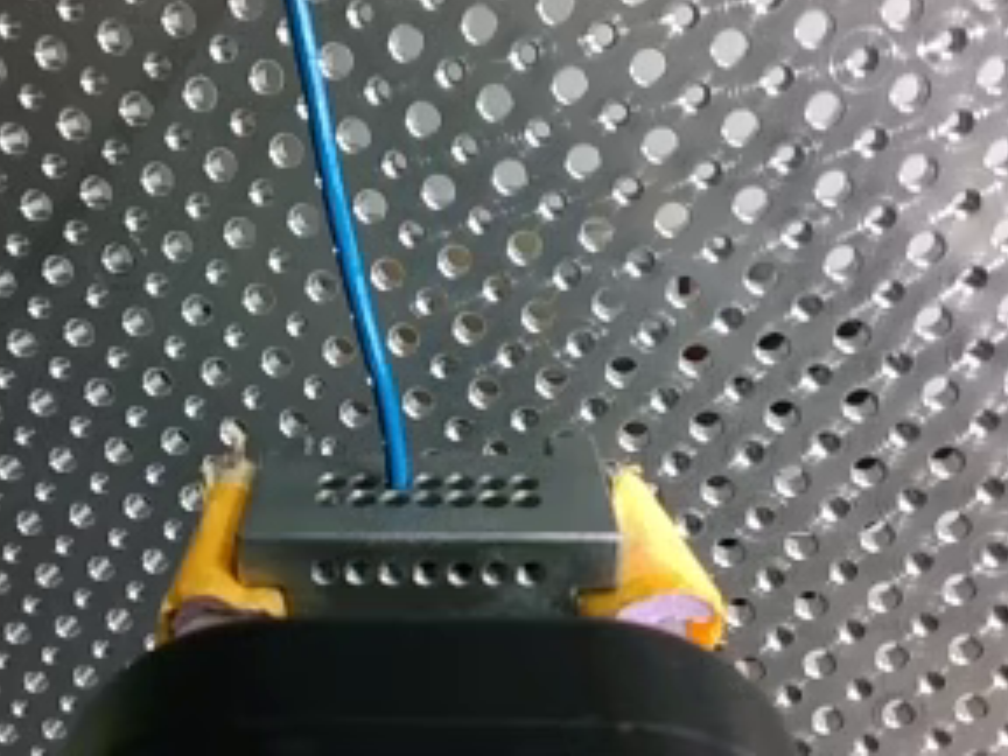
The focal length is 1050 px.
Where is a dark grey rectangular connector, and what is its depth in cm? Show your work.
Location: (481, 544)
Edge pixels: (238, 546), (615, 525)
Span in pixels = sqrt((615 - 238)**2 + (546 - 525)**2) = 378 px
Physical span ~ 4.0 cm
Distance = focal length * physical span / span in pixels = 1050 * 4.0 / 378 = 11.1 cm
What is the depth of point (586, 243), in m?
0.288
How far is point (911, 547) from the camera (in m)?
0.298
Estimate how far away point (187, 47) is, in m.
0.291
